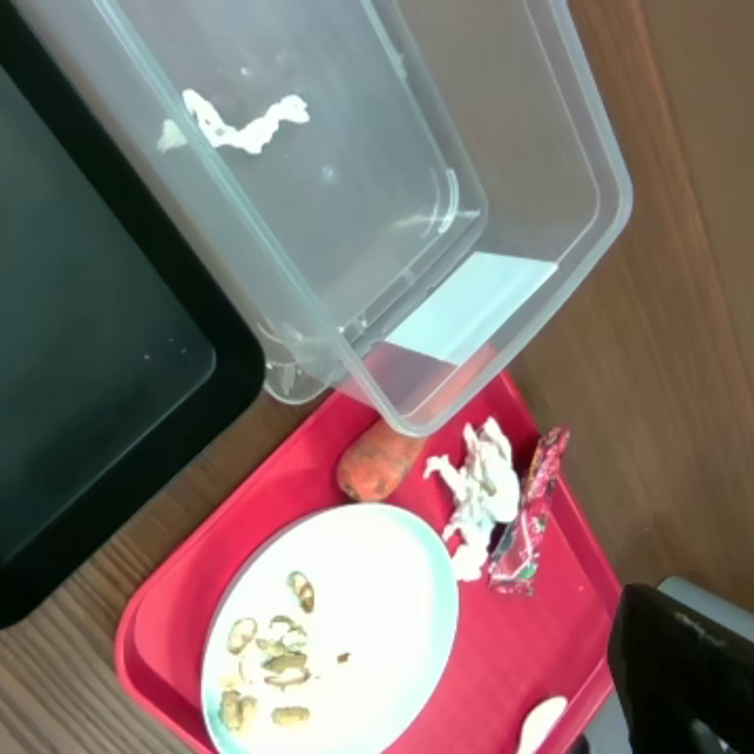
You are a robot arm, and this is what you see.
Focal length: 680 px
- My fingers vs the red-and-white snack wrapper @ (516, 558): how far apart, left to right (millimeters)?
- right 166 mm
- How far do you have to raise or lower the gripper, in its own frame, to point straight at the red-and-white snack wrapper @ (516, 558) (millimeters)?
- down 260 mm
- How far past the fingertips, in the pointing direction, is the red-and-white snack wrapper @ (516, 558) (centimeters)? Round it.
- 31 cm
